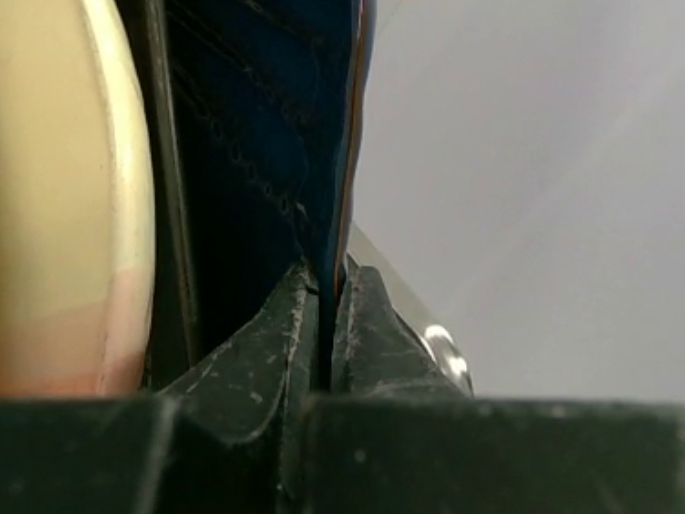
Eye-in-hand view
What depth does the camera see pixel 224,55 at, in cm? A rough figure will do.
15cm
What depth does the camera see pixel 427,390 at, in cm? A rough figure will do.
8cm
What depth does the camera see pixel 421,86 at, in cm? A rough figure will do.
72cm
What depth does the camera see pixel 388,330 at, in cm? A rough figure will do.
10cm
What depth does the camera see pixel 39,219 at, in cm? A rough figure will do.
13cm
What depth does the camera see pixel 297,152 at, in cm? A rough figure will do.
15cm
